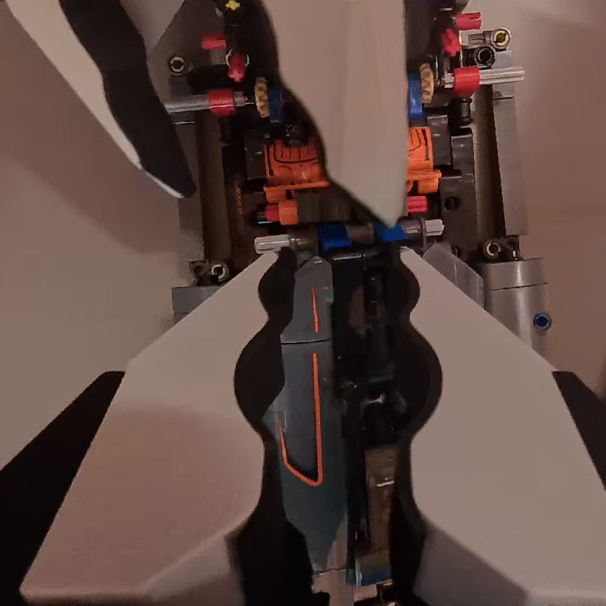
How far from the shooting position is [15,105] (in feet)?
0.742

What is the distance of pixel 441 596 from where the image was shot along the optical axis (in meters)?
0.071

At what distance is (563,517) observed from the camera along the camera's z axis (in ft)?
0.226

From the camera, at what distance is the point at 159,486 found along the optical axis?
0.075 m
